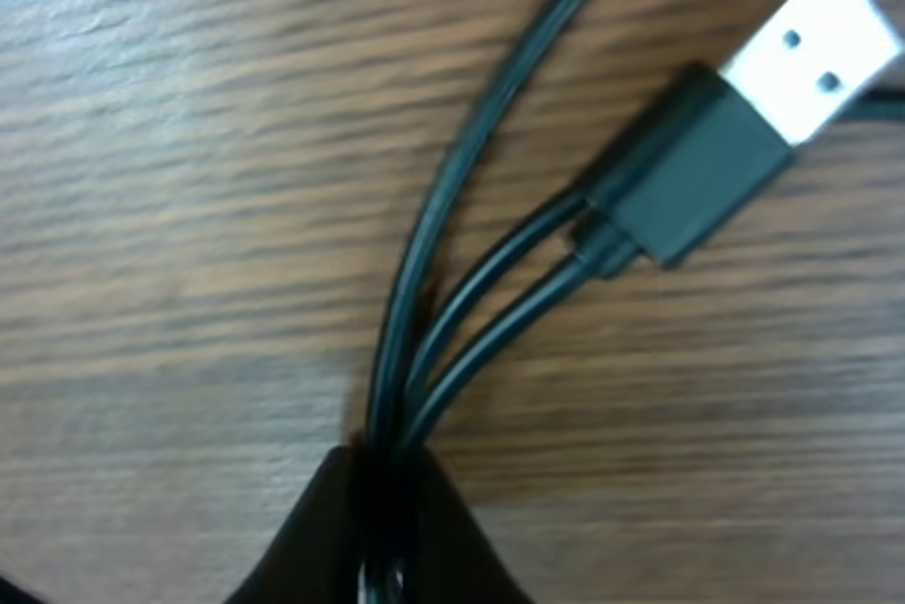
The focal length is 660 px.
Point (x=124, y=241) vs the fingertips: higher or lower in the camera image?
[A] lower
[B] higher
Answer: [B]
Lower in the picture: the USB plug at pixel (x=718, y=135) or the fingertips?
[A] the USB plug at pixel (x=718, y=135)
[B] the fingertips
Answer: [B]
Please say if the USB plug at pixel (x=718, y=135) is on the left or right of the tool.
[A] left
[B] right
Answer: [B]
